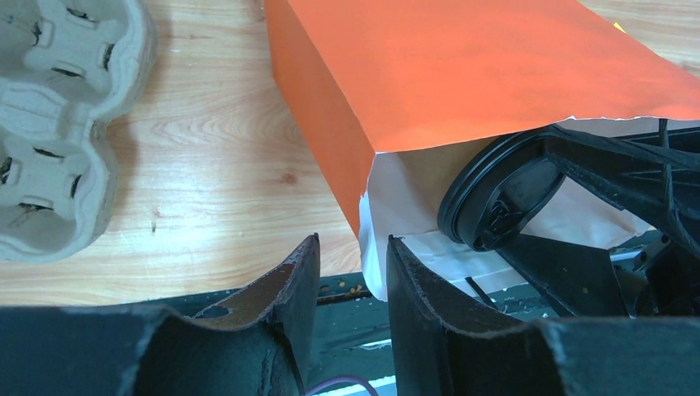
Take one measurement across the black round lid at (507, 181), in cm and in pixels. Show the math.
Physical size ≈ 7.2 cm
Endpoints: (454, 240), (543, 144)
Size in the image = √((543 - 454)² + (240 - 144)²) = 131 px
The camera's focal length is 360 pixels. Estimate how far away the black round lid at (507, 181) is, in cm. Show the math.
Depth = focal length × physical size / size in the image = 360 × 7.2 / 131 = 19.8 cm
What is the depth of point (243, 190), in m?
0.364
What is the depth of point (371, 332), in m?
0.446
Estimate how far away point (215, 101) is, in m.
0.339
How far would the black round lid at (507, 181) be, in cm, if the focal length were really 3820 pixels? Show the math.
Depth = focal length × physical size / size in the image = 3820 × 7.2 / 131 = 210.0 cm
